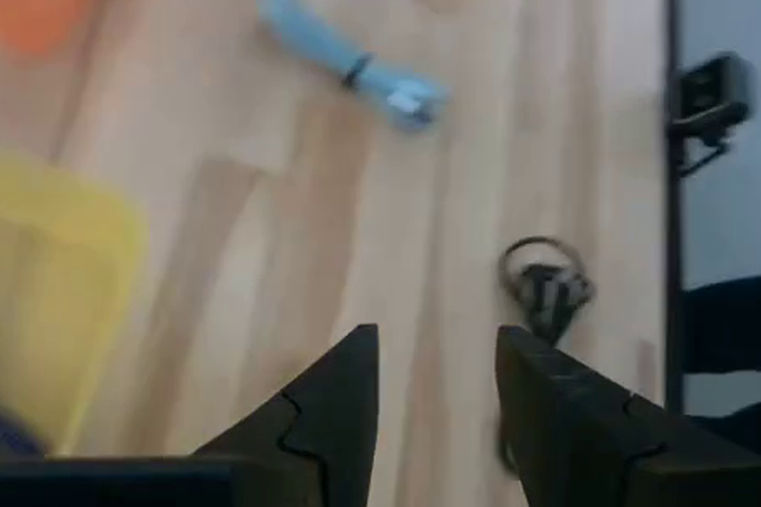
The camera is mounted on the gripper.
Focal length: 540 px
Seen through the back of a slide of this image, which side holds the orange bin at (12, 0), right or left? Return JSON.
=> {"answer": "right"}
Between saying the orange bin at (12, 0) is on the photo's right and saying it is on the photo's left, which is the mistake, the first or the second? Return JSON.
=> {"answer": "the first"}
